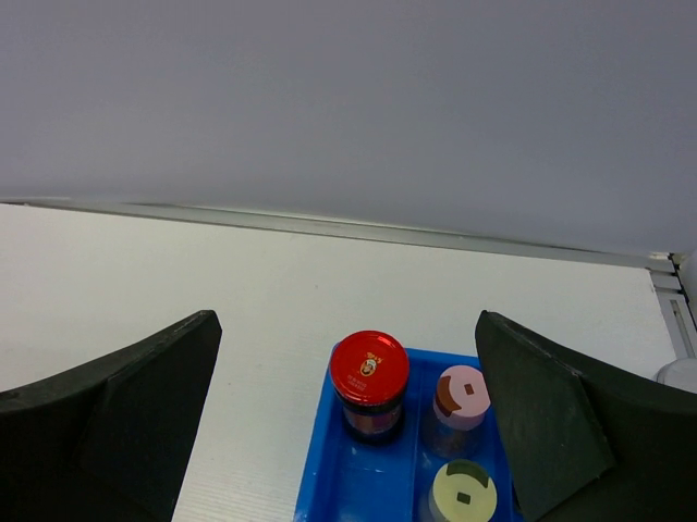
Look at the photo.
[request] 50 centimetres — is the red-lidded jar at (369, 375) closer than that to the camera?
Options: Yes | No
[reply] Yes
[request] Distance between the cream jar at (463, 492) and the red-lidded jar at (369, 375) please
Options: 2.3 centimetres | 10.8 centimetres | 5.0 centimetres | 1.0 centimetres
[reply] 10.8 centimetres
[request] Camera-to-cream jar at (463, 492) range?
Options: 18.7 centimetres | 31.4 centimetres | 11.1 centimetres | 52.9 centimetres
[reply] 31.4 centimetres
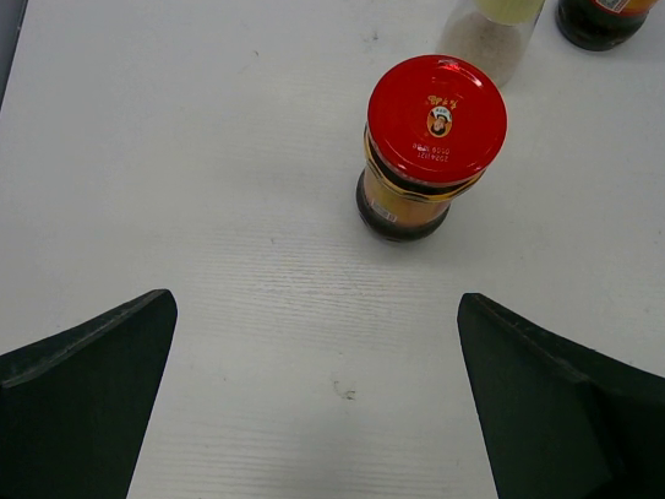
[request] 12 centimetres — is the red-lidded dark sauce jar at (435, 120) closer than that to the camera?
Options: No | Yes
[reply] No
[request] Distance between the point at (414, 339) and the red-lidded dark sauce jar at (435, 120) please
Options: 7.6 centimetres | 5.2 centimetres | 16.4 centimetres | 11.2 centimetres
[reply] 16.4 centimetres
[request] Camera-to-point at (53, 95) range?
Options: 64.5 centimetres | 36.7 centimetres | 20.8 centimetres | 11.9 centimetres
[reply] 36.7 centimetres
